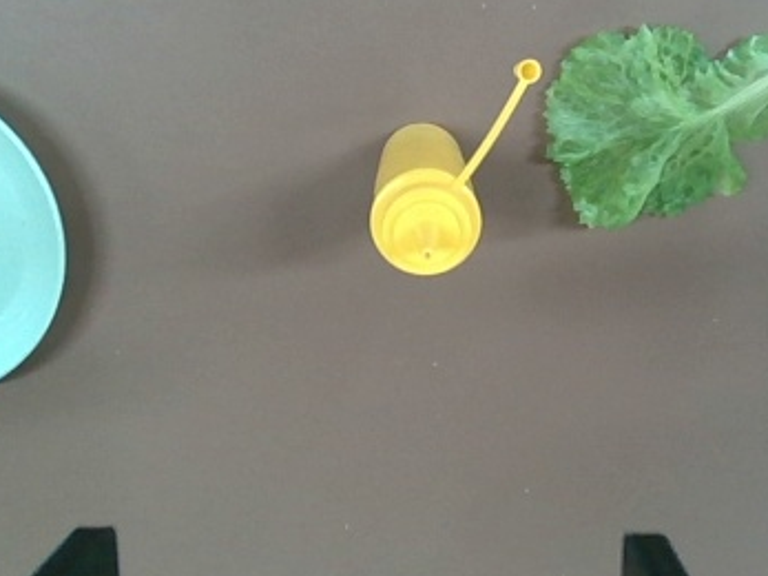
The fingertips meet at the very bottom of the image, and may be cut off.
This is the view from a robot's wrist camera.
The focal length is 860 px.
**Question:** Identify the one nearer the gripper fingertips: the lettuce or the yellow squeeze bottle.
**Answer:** The yellow squeeze bottle

